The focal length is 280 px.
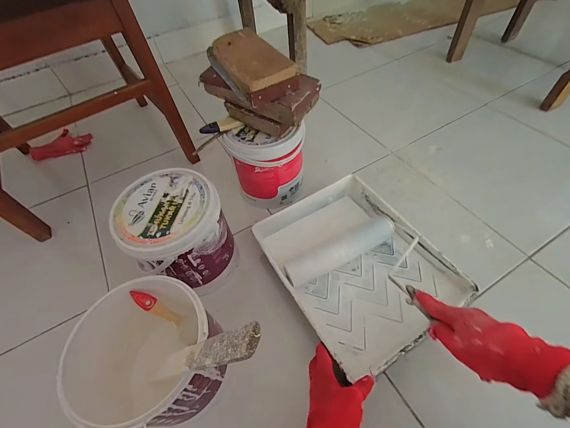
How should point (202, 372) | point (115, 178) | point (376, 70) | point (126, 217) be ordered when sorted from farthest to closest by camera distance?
point (376, 70) → point (115, 178) → point (126, 217) → point (202, 372)

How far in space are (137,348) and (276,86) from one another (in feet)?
1.67

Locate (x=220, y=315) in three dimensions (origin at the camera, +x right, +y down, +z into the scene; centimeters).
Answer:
(-13.6, 21.6, 58.4)

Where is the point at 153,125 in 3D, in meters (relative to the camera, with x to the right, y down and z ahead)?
(-0.497, -0.337, 1.046)

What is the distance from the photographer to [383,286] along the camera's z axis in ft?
1.74

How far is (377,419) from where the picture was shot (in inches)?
17.24

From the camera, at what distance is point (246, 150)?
56.0 centimetres

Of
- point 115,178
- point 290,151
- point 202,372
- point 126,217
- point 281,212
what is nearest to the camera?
point 202,372

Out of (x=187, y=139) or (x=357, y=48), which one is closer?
(x=187, y=139)

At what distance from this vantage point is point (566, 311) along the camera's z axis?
519mm

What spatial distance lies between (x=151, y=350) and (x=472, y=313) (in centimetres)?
52.0

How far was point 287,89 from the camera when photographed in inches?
18.58

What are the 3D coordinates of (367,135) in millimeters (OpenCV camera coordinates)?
(251, -237, 839)

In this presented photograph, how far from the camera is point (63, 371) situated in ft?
1.13

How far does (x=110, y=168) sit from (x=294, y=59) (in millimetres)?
669

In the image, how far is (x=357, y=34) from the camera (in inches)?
48.32

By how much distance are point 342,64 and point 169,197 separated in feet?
3.66

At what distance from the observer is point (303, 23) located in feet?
2.45

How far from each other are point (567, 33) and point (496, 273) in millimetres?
1230

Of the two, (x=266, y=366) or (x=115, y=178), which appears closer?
(x=266, y=366)

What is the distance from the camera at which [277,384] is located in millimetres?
585

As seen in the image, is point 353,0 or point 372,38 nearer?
point 372,38

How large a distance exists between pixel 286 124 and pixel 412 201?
38.5 centimetres
